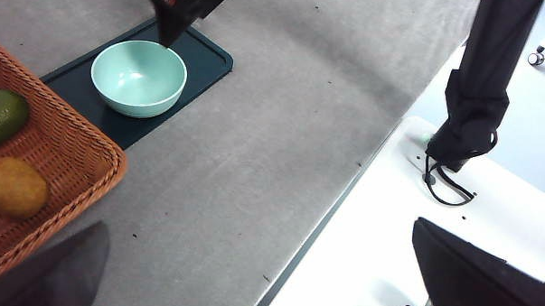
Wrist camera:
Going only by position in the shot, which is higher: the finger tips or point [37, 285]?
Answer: the finger tips
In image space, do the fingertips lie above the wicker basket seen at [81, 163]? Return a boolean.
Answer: false
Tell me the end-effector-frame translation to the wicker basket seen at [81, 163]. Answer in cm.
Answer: left 21.8 cm; down 13.8 cm; forward 34.5 cm
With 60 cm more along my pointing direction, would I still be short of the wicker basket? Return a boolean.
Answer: false
